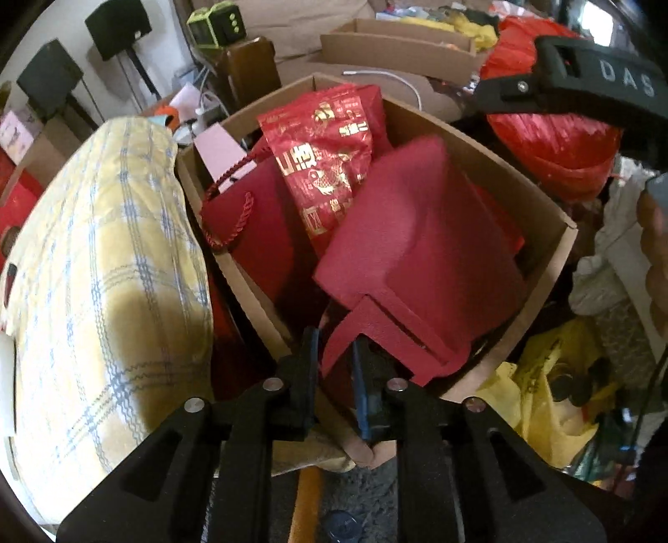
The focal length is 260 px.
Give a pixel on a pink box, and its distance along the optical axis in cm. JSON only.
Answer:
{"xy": [221, 155], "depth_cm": 23.6}

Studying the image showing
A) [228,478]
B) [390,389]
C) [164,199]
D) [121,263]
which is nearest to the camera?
[228,478]

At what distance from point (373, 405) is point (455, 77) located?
651mm

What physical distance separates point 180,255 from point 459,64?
624 mm

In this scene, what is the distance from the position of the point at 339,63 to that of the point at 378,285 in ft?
2.181

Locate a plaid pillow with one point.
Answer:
(105, 259)

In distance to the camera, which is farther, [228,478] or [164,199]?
[164,199]

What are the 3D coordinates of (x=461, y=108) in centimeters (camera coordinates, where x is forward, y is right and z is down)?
(49.4, 32.8, -40.3)

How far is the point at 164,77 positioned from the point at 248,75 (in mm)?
728

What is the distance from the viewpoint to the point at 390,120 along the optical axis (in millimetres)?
264

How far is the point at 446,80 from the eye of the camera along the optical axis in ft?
1.431

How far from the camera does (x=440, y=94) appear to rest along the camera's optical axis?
0.454 meters

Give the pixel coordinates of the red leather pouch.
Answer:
[418,259]

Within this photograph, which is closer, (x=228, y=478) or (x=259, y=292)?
(x=228, y=478)

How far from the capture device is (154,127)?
0.221m

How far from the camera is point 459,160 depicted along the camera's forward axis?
8.48 inches

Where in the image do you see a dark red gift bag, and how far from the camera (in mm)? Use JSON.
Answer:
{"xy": [259, 234], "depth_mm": 186}

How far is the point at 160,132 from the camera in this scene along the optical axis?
22.7 cm

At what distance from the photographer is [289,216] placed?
0.600 feet

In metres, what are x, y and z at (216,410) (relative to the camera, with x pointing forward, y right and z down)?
(0.065, -0.035, 0.043)

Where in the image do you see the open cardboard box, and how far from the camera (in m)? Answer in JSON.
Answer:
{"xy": [539, 201], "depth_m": 0.162}

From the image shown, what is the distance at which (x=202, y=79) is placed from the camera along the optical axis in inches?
21.23
